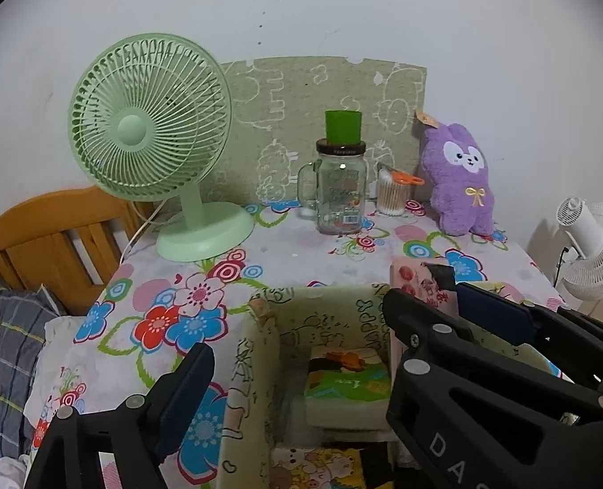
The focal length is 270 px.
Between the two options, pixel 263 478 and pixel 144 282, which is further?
pixel 144 282

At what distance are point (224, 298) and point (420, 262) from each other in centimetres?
24.3

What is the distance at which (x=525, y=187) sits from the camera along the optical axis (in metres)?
0.52

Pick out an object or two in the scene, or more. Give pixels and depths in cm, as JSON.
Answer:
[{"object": "cartoon-print pack", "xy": [320, 482], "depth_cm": 11.3}, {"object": "green-and-white tissue pack", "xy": [347, 389], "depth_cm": 14.4}, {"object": "cream printed fabric storage box", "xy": [258, 362], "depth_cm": 15.1}]

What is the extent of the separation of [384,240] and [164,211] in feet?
1.44

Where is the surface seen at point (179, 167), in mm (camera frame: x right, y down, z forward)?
(-140, -92, 286)

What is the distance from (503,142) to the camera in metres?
0.47

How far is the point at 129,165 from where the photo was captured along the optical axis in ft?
0.87

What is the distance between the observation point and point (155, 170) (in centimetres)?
27.7

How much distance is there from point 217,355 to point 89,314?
0.23 m

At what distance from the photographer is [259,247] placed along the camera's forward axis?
16.12 inches

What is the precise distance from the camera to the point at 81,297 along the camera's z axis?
0.62 meters

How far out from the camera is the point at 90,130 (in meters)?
0.23

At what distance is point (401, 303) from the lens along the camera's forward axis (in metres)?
0.11

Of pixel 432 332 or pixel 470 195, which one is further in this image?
pixel 470 195

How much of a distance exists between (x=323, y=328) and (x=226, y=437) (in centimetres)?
11.0

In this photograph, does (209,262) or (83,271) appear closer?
(209,262)

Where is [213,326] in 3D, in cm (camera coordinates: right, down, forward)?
(-9.7, 8.9, 28.0)
